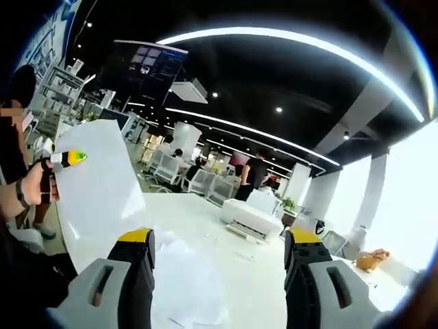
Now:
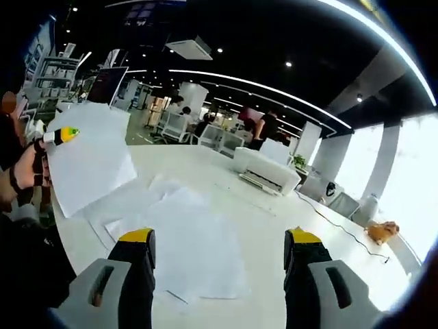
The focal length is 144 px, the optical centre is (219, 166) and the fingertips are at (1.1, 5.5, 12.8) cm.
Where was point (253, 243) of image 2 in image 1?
[236, 286]
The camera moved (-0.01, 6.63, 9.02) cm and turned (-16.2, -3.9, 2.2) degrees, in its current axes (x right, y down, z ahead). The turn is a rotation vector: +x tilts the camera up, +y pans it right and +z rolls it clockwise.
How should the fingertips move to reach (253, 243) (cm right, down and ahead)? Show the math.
Same point in image 1: (236, 286)
Lens distortion: too large to triangulate
Depth ~ 32.4 cm
Right of the camera ~ 8.7 cm
Down from the camera ~ 19.7 cm
From the fingertips = (right, down, depth) - fingertips = (8.7, 19.7, 32.4) - (1.1, 5.5, 12.8) = (7.6, 14.2, 19.6) cm
Is that point where the fingertips would close? no
